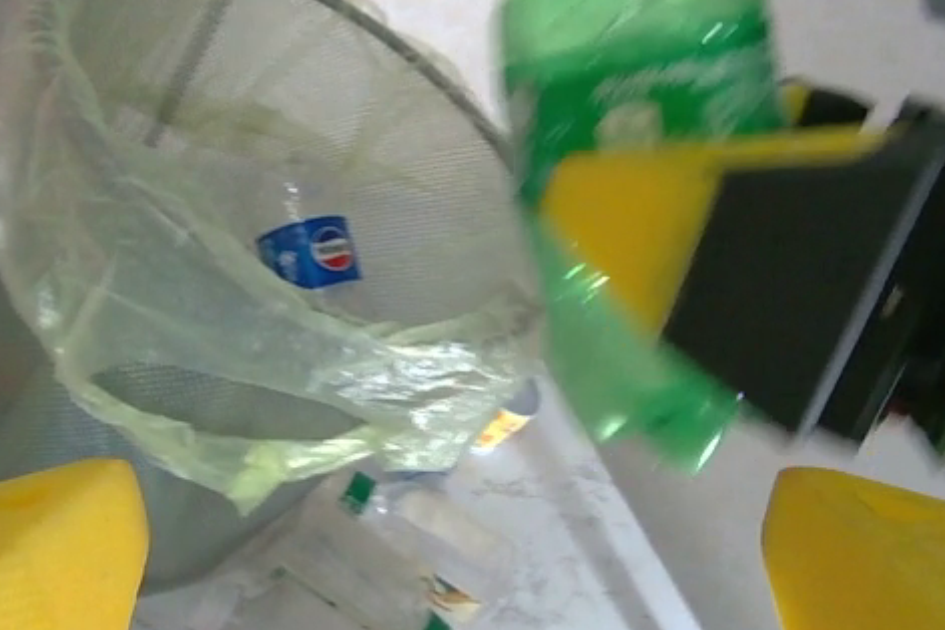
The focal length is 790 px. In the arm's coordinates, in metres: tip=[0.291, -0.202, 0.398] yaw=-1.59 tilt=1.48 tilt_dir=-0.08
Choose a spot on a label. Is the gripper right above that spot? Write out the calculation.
Label: at (719, 91)
Going straight down, the gripper lands: below the picture
Error right in the picture ≈ 0.034 m
Error up in the picture ≈ 0.089 m
Picture right, in the arm's axes = (cos(yaw), sin(yaw)) = (cos(-1.59), sin(-1.59)) = (-0.019, -1.000)
Picture up, in the arm's axes = (-sin(yaw), cos(yaw)) = (1.000, -0.019)
Move = error right × picture right + error up × picture up = 0.034 × (-0.019, -1.000) + 0.089 × (1.000, -0.019) = (0.088, -0.036) m
Target = tip + move = (0.291, -0.202) + (0.088, -0.036) = (0.379, -0.238) m
Length of the move = √(0.088² + (-0.036)²) = 0.095 m
Lined up (within 0.02 m)? 0.095 ≥ 0.02, so no
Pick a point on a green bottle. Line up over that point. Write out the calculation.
Green bottle: at (635, 37)
Going straight down, the gripper lands: below the picture
Error right in the picture ≈ 0.014 m
Error up in the picture ≈ 0.094 m
Picture right, in the arm's axes = (cos(yaw), sin(yaw)) = (cos(-1.59), sin(-1.59)) = (-0.019, -1.000)
Picture up, in the arm's axes = (-sin(yaw), cos(yaw)) = (1.000, -0.019)
Move = error right × picture right + error up × picture up = 0.014 × (-0.019, -1.000) + 0.094 × (1.000, -0.019) = (0.094, -0.016) m
Target = tip + move = (0.291, -0.202) + (0.094, -0.016) = (0.385, -0.218) m
Length of the move = √(0.094² + (-0.016)²) = 0.095 m
Already lined up (within 0.02 m)? 0.095 ≥ 0.02, so no
